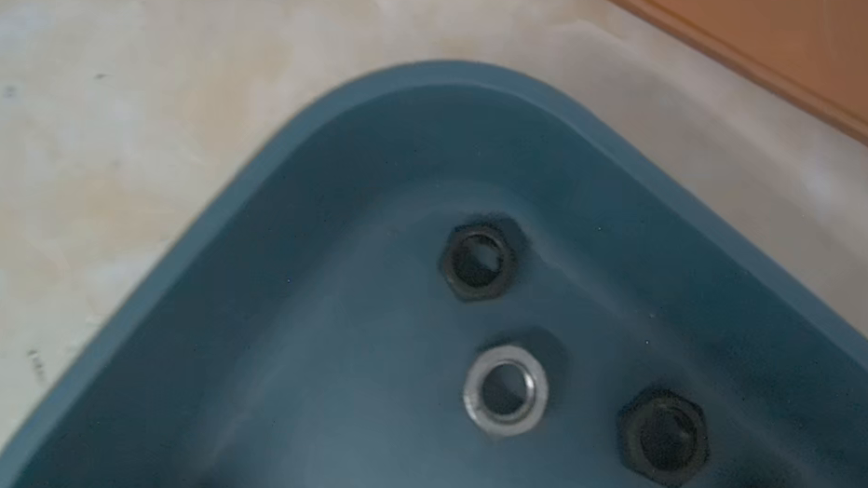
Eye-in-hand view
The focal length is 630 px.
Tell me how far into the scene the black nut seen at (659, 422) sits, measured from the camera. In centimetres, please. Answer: Somewhere near 18.3 centimetres.
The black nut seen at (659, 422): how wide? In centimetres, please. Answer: About 2.7 centimetres, judging by the image.
